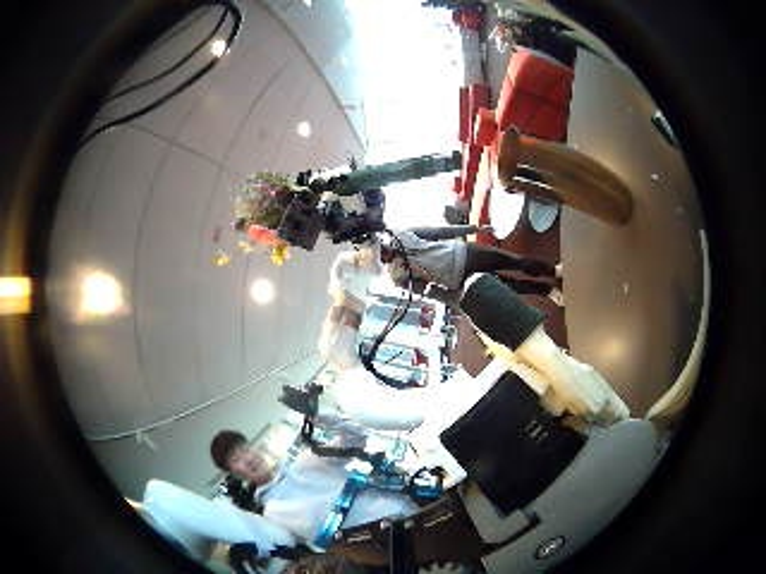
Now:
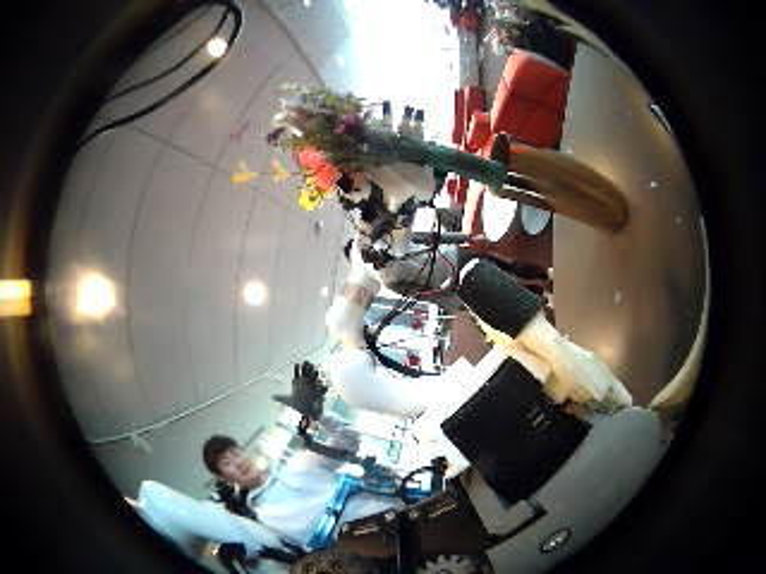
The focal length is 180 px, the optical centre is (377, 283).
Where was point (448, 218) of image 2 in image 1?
[454, 215]
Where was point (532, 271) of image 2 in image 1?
[540, 268]
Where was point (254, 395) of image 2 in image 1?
[262, 393]
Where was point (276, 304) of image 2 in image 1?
[283, 303]
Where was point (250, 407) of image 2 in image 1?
[257, 405]
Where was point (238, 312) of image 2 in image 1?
[245, 310]
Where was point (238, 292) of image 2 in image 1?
[246, 291]
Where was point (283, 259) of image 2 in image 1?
[291, 258]
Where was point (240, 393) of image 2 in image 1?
[247, 391]
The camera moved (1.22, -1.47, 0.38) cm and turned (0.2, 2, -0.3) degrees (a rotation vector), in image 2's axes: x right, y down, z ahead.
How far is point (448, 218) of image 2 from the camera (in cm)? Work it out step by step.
In image 1: (454, 215)
Lens distortion: small
Corrected for the turn = (454, 215) rotated by (-0.2, -2, 0.3) degrees = (447, 217)
Shift in x = 447 - 448 = -1 px, too small to triangulate
Estimated depth: about 428.2 cm
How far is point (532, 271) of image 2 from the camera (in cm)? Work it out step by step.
In image 1: (540, 268)
Lens distortion: too large to triangulate
Estimated depth: about 112.6 cm
